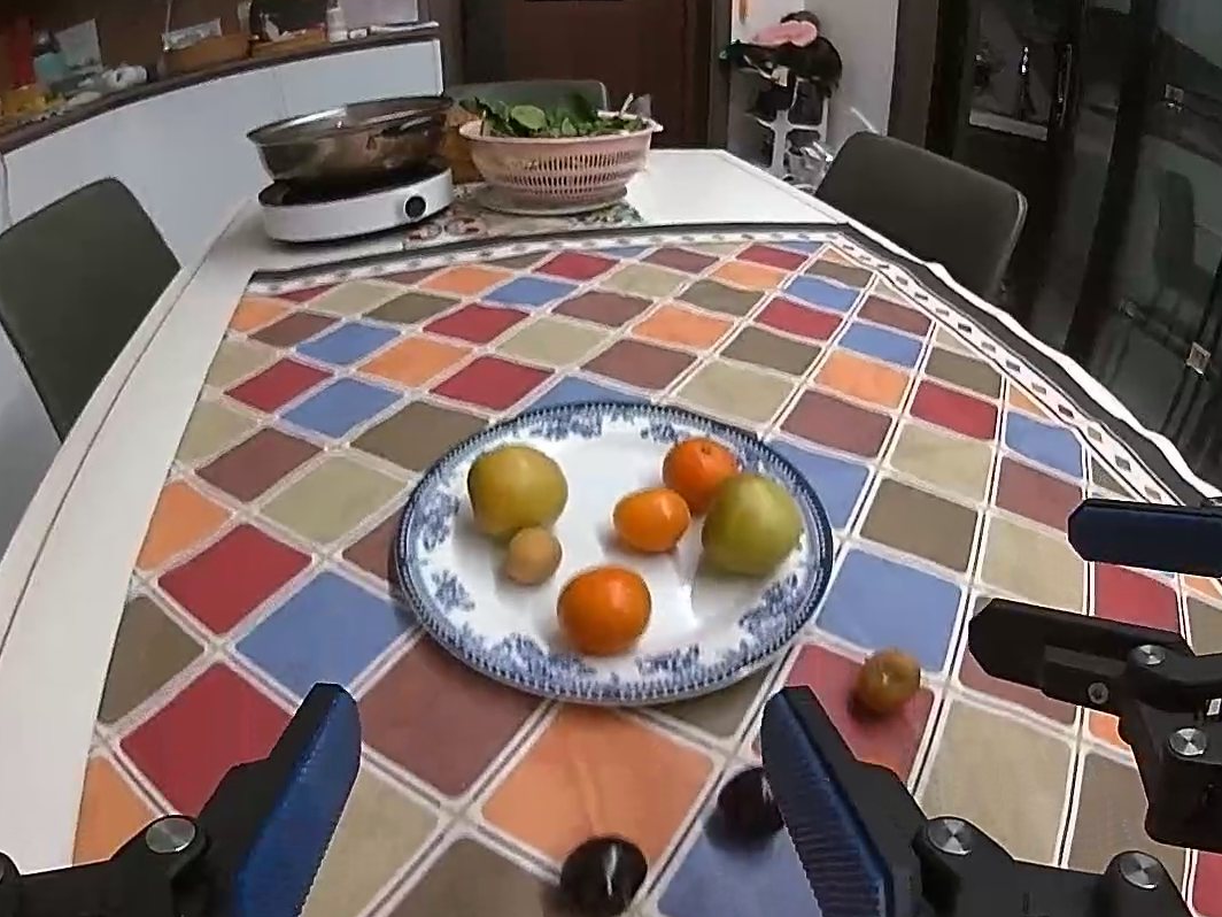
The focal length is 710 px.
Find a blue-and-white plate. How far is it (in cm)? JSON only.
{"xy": [712, 627], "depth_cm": 30.6}
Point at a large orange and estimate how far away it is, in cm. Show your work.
Position in the image: (603, 607)
Edges: (557, 610), (650, 610)
Size in the image = 650 − 557 = 93 px
True size ≈ 3.8 cm
Distance from the camera = focal length × true size ÷ size in the image = 710 × 3.8 ÷ 93 = 29.0 cm
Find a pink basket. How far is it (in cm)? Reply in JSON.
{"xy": [540, 176], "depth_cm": 74.7}
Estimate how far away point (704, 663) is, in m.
0.286
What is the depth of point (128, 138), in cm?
142.2
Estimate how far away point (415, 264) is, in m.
0.694
